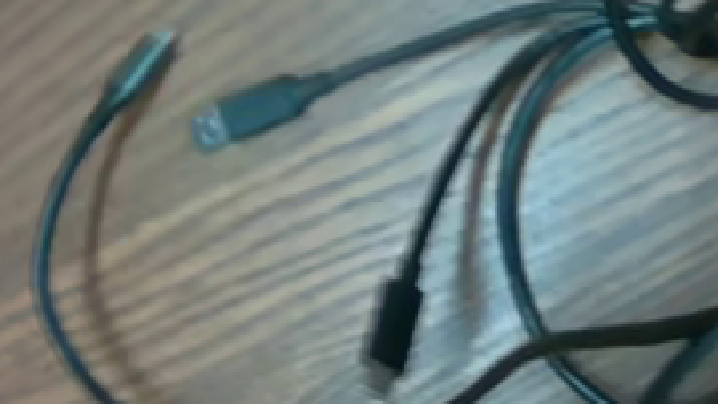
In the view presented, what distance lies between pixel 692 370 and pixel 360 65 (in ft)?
0.45

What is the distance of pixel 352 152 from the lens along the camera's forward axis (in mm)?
278

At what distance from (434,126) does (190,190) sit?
0.09 meters

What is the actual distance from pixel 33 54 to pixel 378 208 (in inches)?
5.36

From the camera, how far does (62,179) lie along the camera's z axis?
30.7 centimetres

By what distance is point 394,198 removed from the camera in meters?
0.27

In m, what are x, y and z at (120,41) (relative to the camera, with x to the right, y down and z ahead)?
(-0.080, -0.055, 0.303)

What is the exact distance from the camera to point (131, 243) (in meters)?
0.30

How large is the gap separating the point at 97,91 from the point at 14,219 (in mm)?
54

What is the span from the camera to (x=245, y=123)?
286 millimetres

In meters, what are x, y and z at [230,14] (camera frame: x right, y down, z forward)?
(-0.042, -0.062, 0.291)

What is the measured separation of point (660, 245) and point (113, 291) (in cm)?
18.1

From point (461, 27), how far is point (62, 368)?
0.582 ft

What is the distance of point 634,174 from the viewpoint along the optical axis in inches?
9.91

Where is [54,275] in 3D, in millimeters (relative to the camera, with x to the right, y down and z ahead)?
(-103, 25, 310)

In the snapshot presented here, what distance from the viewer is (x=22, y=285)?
1.030 ft

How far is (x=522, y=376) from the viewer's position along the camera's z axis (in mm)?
262

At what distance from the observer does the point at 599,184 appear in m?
0.26
